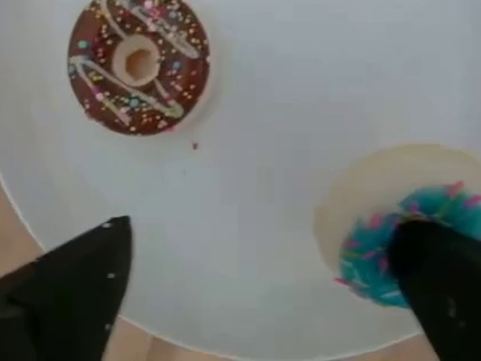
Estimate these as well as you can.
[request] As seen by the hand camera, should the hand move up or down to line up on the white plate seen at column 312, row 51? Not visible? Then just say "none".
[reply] up
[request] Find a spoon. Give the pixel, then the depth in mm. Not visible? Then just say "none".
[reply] none
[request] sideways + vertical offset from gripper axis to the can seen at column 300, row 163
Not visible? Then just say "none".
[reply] none
